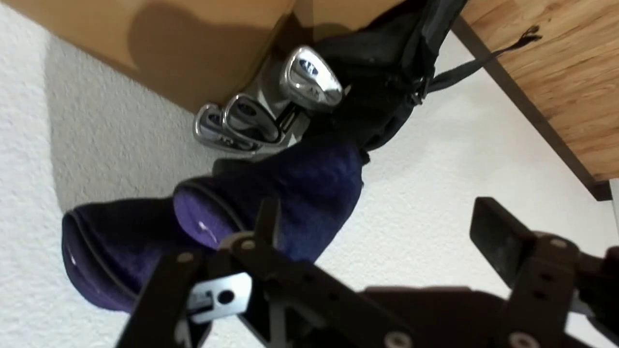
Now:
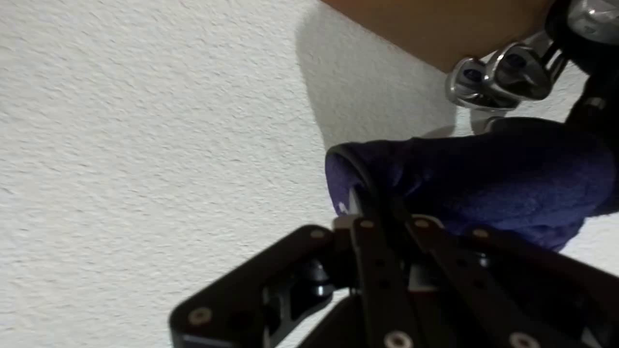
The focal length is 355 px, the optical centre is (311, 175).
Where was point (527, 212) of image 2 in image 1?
moved
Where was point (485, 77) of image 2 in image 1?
[223, 122]
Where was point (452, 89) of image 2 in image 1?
[197, 132]
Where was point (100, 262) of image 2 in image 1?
out of view
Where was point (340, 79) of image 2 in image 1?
[79, 113]
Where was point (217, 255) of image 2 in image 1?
out of view
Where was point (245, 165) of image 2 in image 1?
out of view
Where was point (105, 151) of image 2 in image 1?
out of view
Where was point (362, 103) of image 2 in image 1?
[107, 139]
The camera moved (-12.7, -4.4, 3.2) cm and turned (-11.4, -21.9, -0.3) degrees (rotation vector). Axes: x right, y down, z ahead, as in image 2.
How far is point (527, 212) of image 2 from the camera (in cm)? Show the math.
Same point in image 1: it moved, so can't triangulate
Depth ~ 16.6 cm
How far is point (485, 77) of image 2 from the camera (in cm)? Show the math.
Same point in image 1: (223, 122)
Lens distortion: small
With the camera's turn undone = (223, 122) rotated by (11.4, 21.9, 0.3) degrees = (361, 48)
Shift in x = 361 - 485 = -124 px
Pixels from centre = 361 - 311 = 50 px
Depth = (focal length * move right - pixels from centre * move ahead) / shift = (355 * (-12.7) - 50 * 3.2) / (-124) = (-4508.5 - 160) / (-124) = -4668.5 / (-124) = 37.6 cm
